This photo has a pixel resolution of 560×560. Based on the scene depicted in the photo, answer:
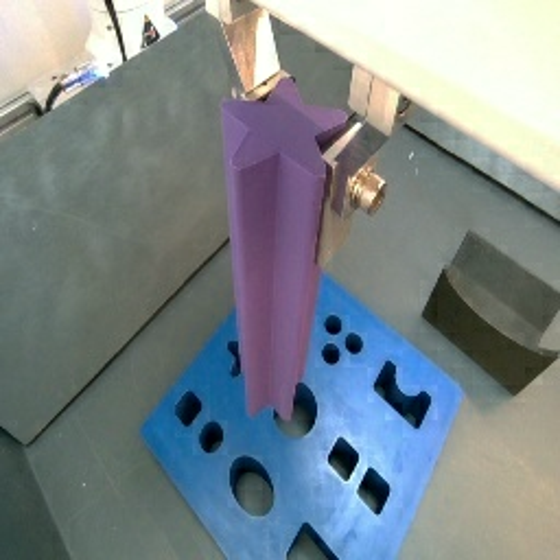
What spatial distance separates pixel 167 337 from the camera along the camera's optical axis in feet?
1.400

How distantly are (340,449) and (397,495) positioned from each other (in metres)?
0.060

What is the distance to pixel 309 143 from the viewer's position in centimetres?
11.9

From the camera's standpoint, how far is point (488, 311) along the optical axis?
14.19 inches

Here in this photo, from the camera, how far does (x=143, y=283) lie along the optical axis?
42.3cm

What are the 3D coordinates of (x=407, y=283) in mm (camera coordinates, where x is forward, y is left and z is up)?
(448, -176, -1)

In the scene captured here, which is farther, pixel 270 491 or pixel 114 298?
pixel 114 298

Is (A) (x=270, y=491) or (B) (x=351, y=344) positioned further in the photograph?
(B) (x=351, y=344)

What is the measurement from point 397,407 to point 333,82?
1.274 ft

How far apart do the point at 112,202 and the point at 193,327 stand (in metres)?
0.146

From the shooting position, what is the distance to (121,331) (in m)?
0.414

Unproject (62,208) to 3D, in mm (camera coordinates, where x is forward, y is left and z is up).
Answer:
(365, 227, 59)

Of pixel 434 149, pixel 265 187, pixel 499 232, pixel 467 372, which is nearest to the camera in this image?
pixel 265 187

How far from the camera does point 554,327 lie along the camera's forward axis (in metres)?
0.346

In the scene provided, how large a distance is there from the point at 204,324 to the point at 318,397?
169mm

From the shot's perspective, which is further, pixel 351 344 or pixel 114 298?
pixel 114 298

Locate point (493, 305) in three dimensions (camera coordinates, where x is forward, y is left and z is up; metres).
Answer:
(0.363, -0.235, -0.018)

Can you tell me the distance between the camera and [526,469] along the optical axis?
0.345 m

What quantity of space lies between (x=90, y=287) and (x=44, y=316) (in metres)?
0.050

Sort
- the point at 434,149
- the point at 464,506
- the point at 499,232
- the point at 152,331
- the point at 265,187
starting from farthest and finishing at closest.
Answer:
the point at 434,149
the point at 499,232
the point at 152,331
the point at 464,506
the point at 265,187

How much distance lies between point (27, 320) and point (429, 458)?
0.411 metres

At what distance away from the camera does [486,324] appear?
0.360m

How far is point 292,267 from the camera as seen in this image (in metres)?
0.138
